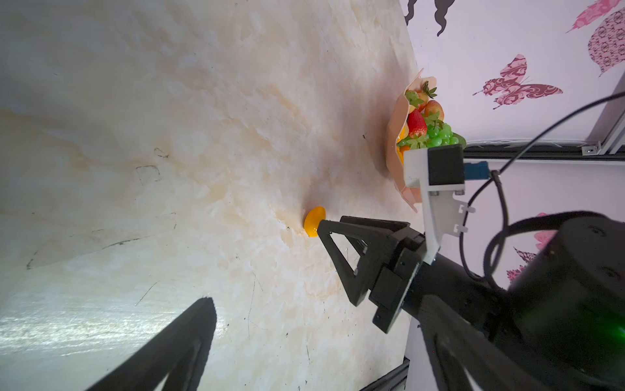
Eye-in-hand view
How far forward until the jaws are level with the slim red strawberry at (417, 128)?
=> 34.1 centimeters
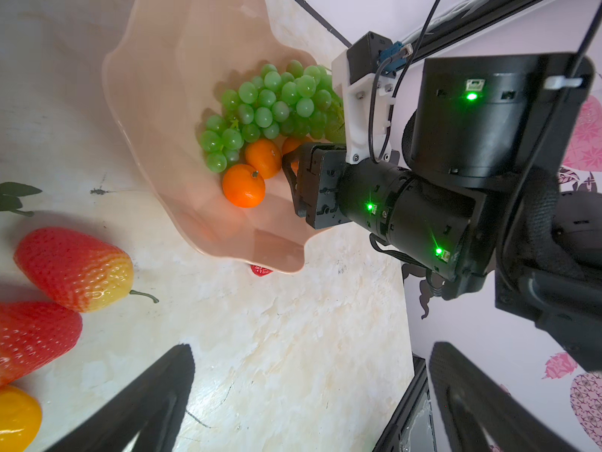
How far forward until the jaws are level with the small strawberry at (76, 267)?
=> 5.7 centimeters
